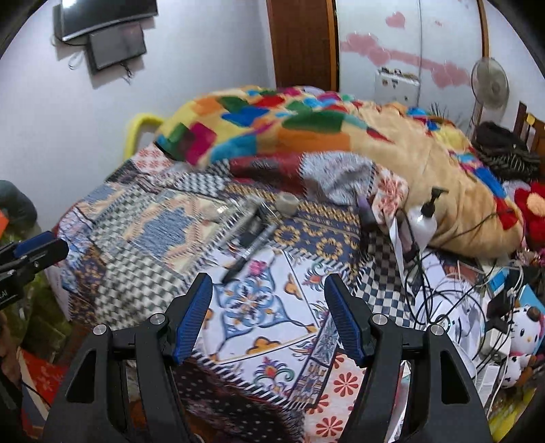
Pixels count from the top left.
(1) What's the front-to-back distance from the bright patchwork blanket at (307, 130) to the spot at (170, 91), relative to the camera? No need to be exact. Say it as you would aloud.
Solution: seven hundred seventy millimetres
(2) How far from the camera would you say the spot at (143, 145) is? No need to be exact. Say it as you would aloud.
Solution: one thousand two hundred twenty-six millimetres
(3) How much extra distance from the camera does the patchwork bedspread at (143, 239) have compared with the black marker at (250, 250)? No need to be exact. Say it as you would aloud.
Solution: fifty-one millimetres
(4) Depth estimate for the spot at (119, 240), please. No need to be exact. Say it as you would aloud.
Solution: three hundred eighty-four millimetres
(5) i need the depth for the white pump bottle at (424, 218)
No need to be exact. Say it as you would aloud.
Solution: two hundred ninety-seven millimetres
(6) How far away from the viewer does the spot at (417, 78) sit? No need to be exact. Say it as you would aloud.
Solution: nine hundred seventy-eight millimetres
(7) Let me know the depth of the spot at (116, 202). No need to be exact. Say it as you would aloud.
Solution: four hundred fifty-six millimetres
